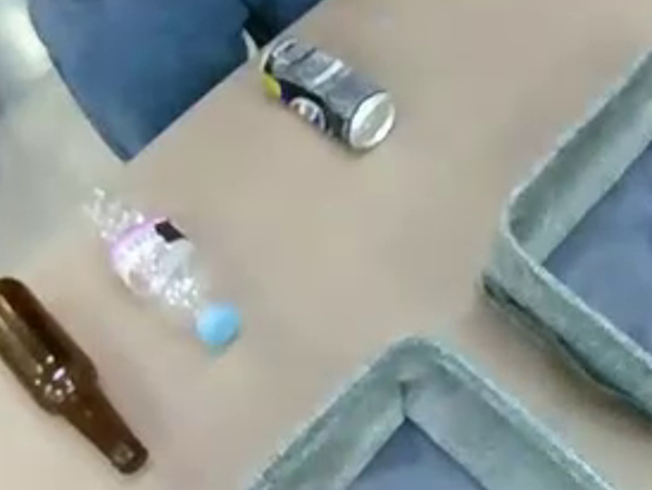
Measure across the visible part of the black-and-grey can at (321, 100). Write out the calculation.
Physical size ≈ 5.0 cm
Endpoints: (307, 121), (346, 64)
Apparent size = √((346 − 307)² + (121 − 64)²) = 69 px
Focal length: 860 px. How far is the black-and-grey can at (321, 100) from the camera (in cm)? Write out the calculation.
Depth = focal length × physical size ÷ apparent size = 860 × 5.0 ÷ 69 = 62.3 cm
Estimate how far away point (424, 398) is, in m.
0.564
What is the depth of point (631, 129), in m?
0.605
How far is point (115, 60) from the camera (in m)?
0.671
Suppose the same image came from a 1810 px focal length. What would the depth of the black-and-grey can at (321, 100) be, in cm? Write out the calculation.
Depth = focal length × physical size ÷ apparent size = 1810 × 5.0 ÷ 69 = 131.2 cm
